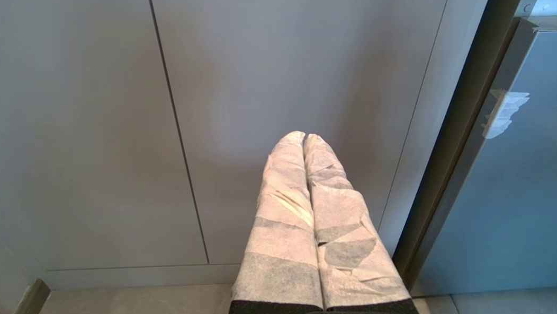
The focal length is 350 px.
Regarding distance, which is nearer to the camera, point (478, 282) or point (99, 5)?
point (99, 5)

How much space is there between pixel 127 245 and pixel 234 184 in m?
0.358

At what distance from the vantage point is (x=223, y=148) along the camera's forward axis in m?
0.702

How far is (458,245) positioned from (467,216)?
114mm

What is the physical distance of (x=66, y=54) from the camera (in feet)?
1.792

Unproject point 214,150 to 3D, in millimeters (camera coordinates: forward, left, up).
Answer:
(704, 131, 14)

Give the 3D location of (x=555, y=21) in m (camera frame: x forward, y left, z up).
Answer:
(0.533, -0.422, 0.206)

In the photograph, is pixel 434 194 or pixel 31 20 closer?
pixel 31 20

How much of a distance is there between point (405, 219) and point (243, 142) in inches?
19.17

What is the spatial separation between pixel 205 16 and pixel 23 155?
1.526ft

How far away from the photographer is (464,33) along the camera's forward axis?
58.7 centimetres

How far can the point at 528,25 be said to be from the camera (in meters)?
0.529

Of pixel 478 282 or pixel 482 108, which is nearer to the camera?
pixel 482 108

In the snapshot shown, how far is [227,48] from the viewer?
565mm

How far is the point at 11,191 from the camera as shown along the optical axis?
72.2 cm

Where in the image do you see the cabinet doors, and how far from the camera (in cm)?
(91, 102), 60.5 cm

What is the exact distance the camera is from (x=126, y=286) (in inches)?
39.70

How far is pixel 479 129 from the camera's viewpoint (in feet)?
2.088
